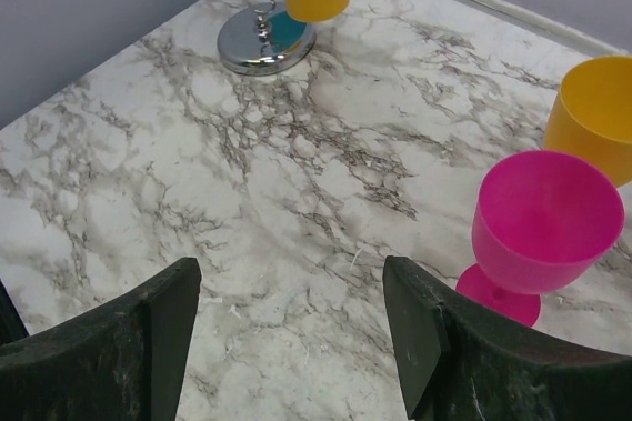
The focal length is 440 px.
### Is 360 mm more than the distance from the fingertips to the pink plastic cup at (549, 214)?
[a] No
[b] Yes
b

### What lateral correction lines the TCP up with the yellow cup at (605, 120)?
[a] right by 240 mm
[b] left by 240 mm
a

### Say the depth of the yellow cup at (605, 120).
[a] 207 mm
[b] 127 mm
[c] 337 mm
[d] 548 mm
c

